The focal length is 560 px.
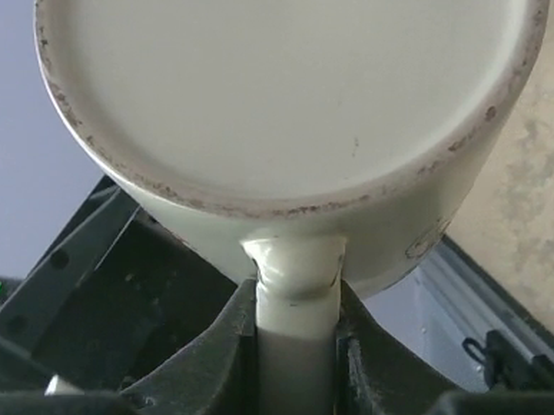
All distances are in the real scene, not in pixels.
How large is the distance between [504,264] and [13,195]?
0.515 m

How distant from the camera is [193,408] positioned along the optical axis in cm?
6.6

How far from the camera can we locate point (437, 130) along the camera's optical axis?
0.090 m

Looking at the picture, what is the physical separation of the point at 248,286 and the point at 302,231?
4.1 cm

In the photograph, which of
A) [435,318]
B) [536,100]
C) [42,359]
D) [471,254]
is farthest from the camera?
[435,318]

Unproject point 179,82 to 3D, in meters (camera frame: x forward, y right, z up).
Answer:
(0.099, -0.017, 0.022)

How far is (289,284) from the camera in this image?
0.100 m

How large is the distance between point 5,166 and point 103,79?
1.857 ft

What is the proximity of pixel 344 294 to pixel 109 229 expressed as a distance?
141mm

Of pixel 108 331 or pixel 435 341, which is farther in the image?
pixel 435 341

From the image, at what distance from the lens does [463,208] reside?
1.978ft

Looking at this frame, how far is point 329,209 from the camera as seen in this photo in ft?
0.292

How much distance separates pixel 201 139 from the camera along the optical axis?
95 mm

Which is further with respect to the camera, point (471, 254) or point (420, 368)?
point (471, 254)

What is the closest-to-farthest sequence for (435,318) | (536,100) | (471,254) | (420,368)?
1. (420,368)
2. (536,100)
3. (471,254)
4. (435,318)

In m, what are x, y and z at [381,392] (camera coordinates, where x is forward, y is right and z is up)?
(0.073, 0.014, -0.025)

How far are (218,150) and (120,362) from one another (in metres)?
0.177

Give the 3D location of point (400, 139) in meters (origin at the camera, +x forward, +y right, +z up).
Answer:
(0.091, 0.020, 0.011)

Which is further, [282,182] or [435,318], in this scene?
[435,318]

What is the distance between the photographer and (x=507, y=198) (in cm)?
50.2

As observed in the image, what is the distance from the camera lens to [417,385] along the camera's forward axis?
0.252 ft

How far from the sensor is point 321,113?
0.306 feet

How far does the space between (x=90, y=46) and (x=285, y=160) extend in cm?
4.3
